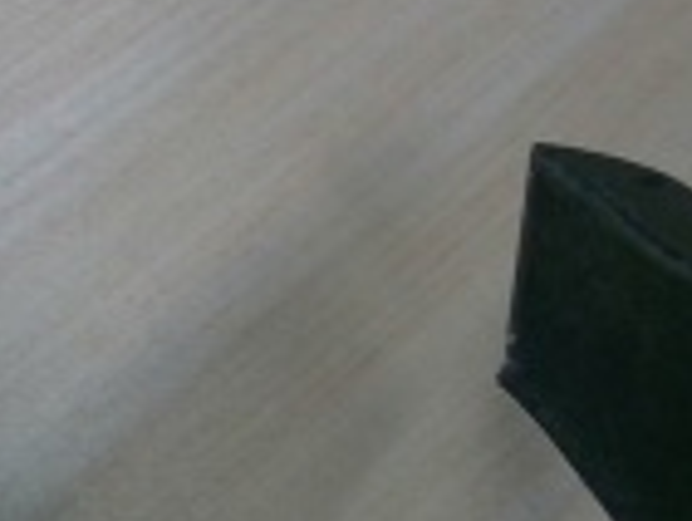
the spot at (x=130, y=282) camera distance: 11.9 centimetres.
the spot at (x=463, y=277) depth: 13.2 centimetres.
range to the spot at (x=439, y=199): 13.5 centimetres.
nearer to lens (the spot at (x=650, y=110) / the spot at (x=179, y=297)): The spot at (x=179, y=297).
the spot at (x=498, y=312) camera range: 13.2 centimetres.
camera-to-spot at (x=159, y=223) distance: 12.3 centimetres.
